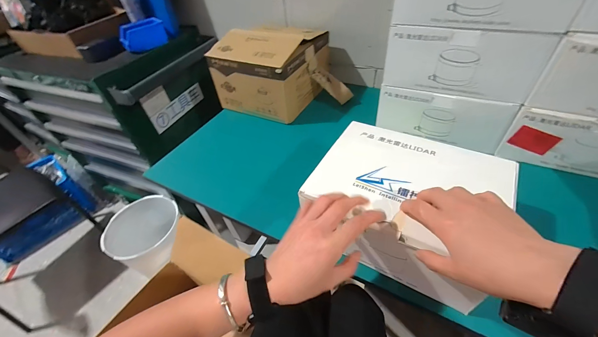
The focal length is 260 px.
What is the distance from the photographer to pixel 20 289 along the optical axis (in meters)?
1.22

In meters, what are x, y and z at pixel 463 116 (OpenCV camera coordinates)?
(0.359, -0.114, 0.563)

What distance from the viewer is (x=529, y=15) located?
412 millimetres

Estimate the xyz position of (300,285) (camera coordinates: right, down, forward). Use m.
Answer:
(0.002, 0.123, 0.274)

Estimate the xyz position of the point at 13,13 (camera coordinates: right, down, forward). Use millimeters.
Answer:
(-1199, -650, 1087)

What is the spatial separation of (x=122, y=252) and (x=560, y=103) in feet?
4.74

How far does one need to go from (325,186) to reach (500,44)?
40.3 centimetres

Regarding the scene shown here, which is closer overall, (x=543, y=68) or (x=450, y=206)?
(x=450, y=206)

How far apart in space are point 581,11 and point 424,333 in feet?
3.37

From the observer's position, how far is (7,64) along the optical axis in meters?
0.93

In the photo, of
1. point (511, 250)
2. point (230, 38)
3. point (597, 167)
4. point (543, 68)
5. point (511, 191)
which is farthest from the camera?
point (230, 38)

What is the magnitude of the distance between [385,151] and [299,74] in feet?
1.23

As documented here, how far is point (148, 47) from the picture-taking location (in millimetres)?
894

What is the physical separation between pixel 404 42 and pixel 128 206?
1.19 metres

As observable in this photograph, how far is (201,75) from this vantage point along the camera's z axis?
106.4 cm

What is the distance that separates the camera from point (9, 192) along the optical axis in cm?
108.6

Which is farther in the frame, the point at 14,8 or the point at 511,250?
the point at 14,8

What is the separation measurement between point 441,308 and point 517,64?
0.44 meters

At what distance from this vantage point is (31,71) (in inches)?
37.90

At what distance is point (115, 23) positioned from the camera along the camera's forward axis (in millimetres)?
877

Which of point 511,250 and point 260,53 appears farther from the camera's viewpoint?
point 260,53

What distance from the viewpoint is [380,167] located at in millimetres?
410

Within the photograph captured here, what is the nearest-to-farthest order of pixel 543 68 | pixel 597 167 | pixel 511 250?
1. pixel 511 250
2. pixel 543 68
3. pixel 597 167
